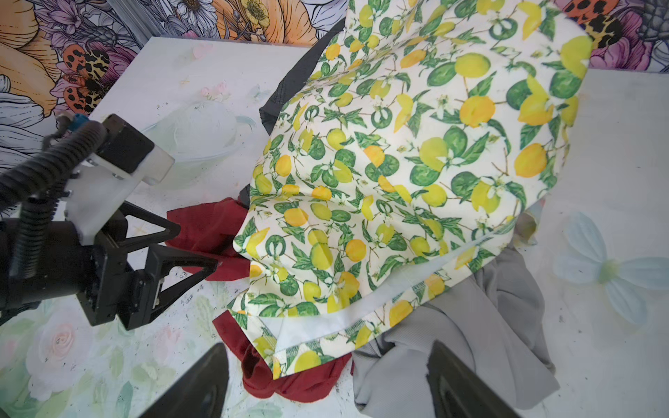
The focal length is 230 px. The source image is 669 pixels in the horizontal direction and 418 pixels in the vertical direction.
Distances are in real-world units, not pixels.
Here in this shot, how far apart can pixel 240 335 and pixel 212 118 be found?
1.276 ft

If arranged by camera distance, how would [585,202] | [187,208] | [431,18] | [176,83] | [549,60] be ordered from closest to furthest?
[549,60], [431,18], [585,202], [187,208], [176,83]

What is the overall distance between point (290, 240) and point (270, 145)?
5.07 inches

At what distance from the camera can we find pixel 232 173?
39.5cm

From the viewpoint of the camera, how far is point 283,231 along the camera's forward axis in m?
0.217

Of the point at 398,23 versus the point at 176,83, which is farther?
the point at 176,83

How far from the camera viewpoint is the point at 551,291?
256mm

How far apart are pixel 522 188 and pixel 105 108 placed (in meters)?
0.772

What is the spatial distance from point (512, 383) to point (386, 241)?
0.479 ft

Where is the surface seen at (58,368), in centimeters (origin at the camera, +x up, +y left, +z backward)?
(-19.3, 38.3, -32.9)

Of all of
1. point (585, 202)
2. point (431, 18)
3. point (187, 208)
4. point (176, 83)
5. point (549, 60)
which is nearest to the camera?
point (549, 60)

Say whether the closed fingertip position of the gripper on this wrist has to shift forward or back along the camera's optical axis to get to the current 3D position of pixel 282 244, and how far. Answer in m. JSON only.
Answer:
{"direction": "forward", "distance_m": 0.116}

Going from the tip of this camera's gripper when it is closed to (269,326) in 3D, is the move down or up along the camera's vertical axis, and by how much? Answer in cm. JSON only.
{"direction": "down", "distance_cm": 3.7}

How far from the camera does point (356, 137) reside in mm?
216

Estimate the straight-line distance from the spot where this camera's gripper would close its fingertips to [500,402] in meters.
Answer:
0.057

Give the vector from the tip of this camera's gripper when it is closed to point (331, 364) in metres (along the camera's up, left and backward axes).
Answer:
(-0.087, -0.004, -0.145)

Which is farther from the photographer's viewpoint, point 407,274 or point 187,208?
point 187,208

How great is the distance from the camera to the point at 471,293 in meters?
0.204

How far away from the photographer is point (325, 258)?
0.209 m

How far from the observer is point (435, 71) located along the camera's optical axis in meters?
0.194

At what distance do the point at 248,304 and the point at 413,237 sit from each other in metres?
0.167

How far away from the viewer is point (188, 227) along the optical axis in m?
0.368

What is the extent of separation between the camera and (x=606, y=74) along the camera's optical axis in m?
0.337

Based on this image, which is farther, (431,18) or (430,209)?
(431,18)

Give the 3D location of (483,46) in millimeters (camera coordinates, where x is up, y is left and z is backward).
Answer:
(129, -121, -183)

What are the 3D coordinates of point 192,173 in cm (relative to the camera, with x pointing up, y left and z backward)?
(7.9, 24.0, -41.1)

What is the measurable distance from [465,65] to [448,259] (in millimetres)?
152
